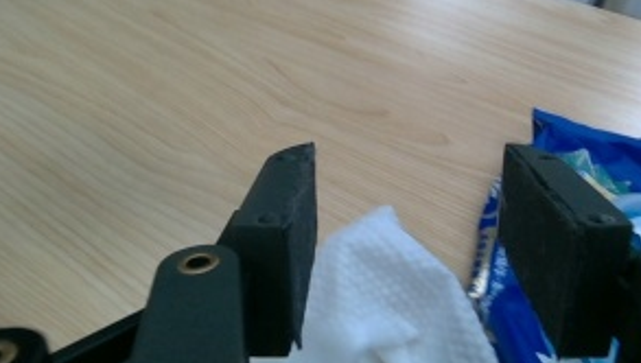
The camera is separated from the point at <467, 248> by 216 millimetres.
The extra depth of the point at <134, 211> over the soft wet wipe located at <379, 329> is 60 millimetres.
From the soft wet wipe located at <379, 329> to the point at <467, 248> it is 64 millimetres.
In camera coordinates, the point at <285, 191> has a depth of 81 millimetres.
In camera coordinates, the point at <313, 130> has a depth of 277 millimetres.
The camera depth at the point at <626, 355> is 67 millimetres.
The point at <626, 287> sits 66 millimetres from the camera.
Relative to the camera, the point at <132, 12> sits at a depth of 382 millimetres.
